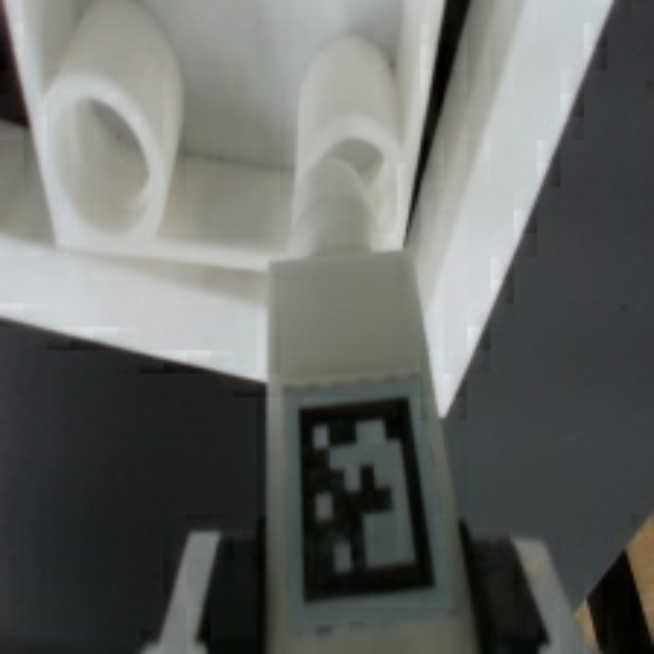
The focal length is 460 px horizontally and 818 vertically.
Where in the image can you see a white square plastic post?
(357, 439)

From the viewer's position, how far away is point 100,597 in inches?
10.96

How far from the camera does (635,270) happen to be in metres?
0.183

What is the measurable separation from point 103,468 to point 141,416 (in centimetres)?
3.3

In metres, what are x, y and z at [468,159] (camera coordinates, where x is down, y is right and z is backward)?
(-0.026, 0.038, -0.129)

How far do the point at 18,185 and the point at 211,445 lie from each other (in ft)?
0.342

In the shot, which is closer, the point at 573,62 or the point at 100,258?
the point at 573,62

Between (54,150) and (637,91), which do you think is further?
(637,91)

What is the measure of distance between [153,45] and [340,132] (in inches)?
2.19

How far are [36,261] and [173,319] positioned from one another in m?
0.040

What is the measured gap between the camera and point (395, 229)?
0.437 feet

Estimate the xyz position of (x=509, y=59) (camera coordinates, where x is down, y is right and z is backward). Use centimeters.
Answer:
(-3.6, 4.4, -11.5)

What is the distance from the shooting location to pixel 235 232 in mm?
137

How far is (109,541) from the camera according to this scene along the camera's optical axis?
9.98 inches

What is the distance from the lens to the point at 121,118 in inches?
5.75

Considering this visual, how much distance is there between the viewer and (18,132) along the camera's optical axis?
150 mm

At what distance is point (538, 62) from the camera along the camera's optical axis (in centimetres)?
11.5
